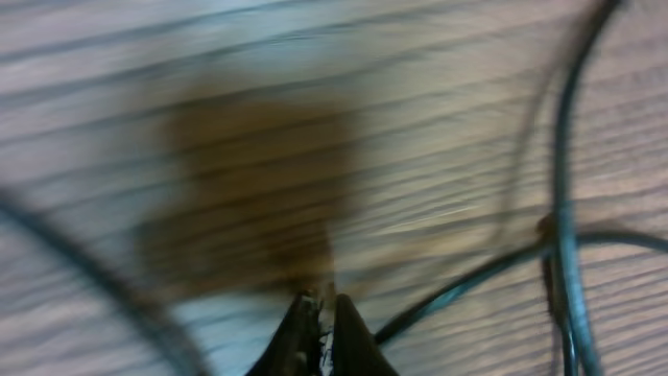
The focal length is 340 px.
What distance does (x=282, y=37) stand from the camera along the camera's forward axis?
0.086 m

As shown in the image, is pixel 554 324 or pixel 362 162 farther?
pixel 554 324

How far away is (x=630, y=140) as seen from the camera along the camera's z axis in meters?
0.116

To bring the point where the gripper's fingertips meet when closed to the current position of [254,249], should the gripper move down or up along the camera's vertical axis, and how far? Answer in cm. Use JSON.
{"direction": "up", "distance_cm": 1.7}

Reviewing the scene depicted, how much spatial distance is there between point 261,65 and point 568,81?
9.5 cm

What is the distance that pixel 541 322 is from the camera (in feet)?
0.415

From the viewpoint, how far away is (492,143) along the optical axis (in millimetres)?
105

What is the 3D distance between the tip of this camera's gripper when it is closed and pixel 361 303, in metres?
0.017

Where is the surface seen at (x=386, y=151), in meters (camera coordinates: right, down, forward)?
(0.016, -0.010, 0.098)

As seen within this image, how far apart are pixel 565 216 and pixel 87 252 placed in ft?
0.486

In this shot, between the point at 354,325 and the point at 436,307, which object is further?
the point at 436,307

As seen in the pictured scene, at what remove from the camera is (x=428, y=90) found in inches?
3.81

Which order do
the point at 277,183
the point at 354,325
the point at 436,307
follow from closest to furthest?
the point at 354,325
the point at 277,183
the point at 436,307

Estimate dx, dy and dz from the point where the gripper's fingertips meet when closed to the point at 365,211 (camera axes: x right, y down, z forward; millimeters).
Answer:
(11, -27, 6)

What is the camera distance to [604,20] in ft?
0.340

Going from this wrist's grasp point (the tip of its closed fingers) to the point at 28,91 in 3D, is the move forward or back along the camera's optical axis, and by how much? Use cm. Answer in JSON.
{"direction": "back", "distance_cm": 1.8}

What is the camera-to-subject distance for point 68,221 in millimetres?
85

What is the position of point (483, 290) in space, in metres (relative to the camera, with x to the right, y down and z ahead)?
(0.053, 0.036, 0.117)

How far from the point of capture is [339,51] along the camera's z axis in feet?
0.293

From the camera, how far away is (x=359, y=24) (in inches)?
3.49

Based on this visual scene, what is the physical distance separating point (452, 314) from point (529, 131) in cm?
6.6

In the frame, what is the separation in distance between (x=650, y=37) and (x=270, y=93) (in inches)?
4.83

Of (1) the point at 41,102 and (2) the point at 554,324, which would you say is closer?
(1) the point at 41,102

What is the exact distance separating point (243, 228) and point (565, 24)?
0.113 meters

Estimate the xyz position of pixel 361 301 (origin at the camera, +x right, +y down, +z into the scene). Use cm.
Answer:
(1.0, 3.7, 10.8)

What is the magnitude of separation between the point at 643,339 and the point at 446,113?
13.6 centimetres

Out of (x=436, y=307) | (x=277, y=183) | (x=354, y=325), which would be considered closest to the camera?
(x=354, y=325)
